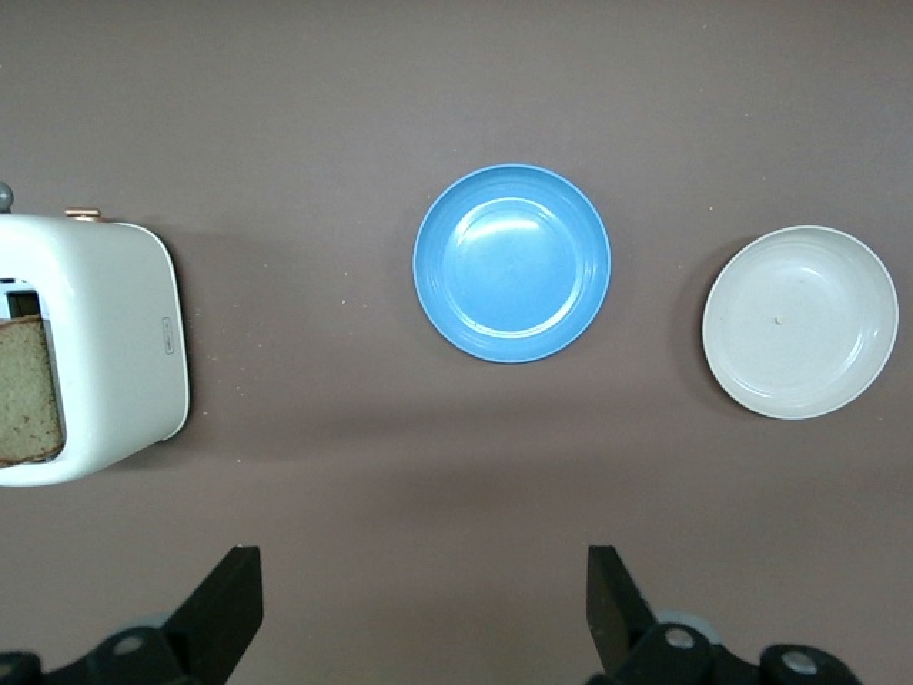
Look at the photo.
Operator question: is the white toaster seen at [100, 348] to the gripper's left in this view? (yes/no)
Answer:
yes
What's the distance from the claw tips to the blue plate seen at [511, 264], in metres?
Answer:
approximately 0.436 metres
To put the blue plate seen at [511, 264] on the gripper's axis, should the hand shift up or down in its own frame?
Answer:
up
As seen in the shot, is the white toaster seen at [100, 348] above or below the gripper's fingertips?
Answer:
above
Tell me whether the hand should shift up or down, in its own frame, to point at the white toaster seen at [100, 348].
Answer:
up
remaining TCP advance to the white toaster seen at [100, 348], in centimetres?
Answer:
approximately 29.4 centimetres
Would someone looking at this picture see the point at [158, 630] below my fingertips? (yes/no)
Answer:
yes
